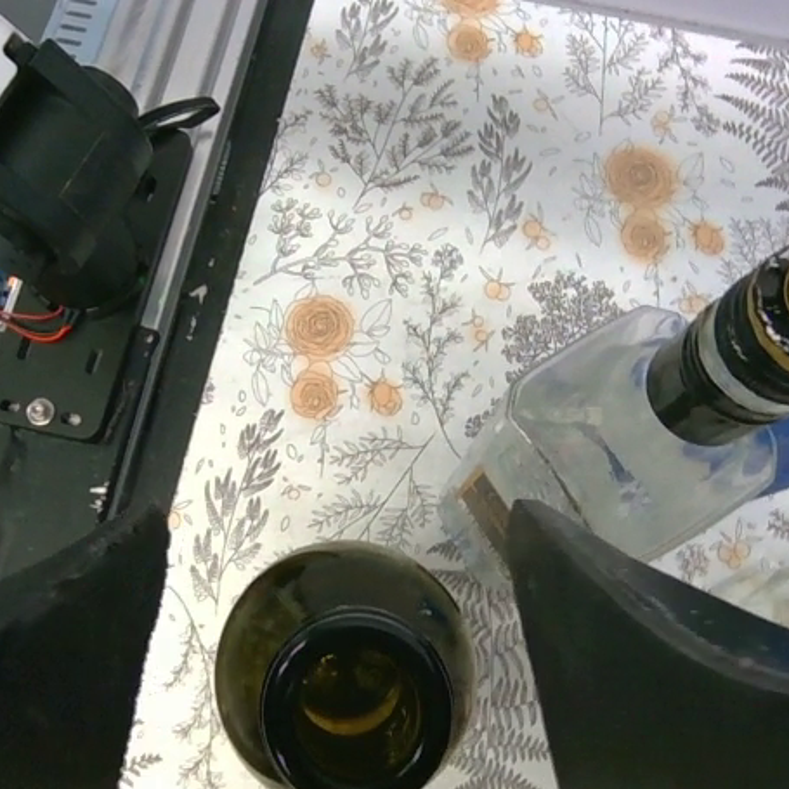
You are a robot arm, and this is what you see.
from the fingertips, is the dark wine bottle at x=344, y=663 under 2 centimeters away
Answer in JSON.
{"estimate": false}
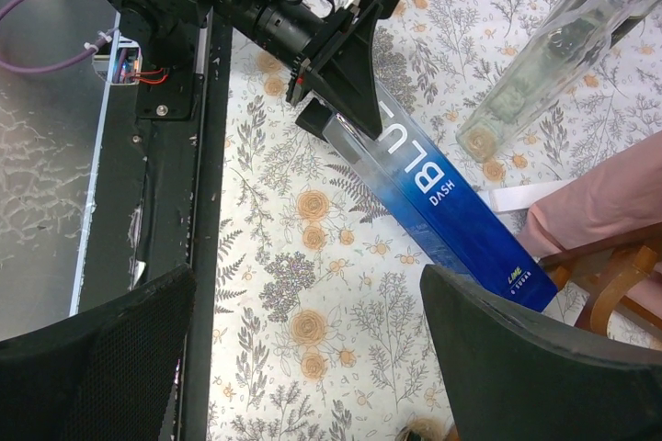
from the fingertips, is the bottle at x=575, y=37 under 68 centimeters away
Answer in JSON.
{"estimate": true}
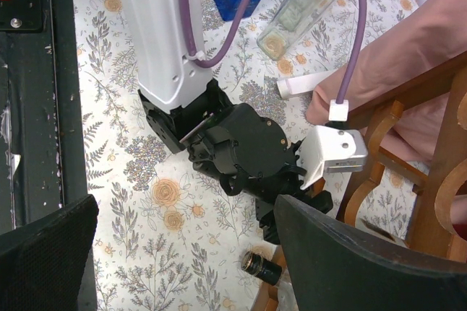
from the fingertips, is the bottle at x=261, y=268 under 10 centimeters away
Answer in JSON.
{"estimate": false}
